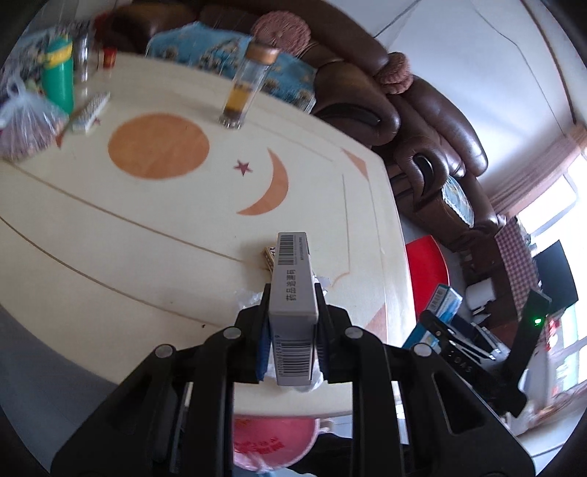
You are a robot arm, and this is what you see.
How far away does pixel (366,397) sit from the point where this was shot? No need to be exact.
5 centimetres.

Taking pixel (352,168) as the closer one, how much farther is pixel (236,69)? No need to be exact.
19 centimetres.

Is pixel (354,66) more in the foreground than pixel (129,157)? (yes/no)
No.

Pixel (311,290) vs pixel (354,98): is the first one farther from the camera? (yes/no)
No.

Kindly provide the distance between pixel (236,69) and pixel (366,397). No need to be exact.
117 centimetres.

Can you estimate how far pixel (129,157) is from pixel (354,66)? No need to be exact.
146 centimetres.

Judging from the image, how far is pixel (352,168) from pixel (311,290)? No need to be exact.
60 centimetres.

